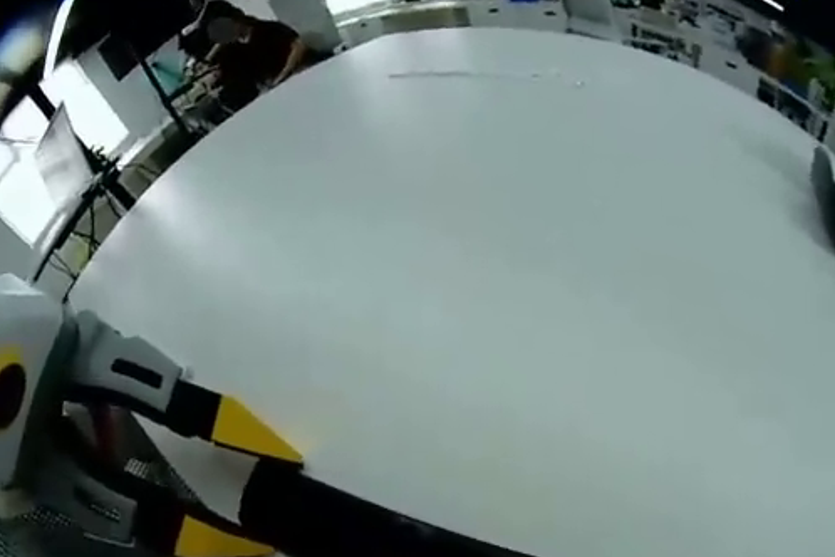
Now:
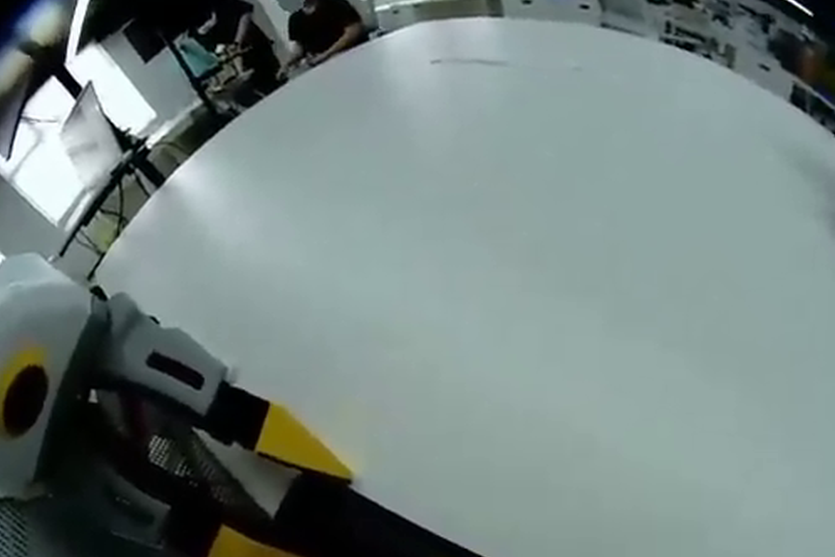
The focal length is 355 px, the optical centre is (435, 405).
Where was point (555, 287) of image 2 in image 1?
[502, 286]
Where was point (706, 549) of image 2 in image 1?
[671, 533]
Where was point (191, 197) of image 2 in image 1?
[161, 216]
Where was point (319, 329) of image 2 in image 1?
[278, 340]
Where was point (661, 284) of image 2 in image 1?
[610, 276]
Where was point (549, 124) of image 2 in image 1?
[502, 131]
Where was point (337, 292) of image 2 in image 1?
[295, 303]
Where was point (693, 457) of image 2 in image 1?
[649, 442]
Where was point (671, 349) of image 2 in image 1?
[621, 338]
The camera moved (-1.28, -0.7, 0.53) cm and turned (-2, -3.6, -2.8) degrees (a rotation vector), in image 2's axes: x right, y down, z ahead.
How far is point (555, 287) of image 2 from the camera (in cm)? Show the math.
Same point in image 1: (502, 286)
Lens distortion: too large to triangulate
Depth by eye ≈ 18.1 cm
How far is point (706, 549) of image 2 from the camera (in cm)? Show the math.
Same point in image 1: (671, 533)
Lens distortion: too large to triangulate
Depth by eye ≈ 12.0 cm
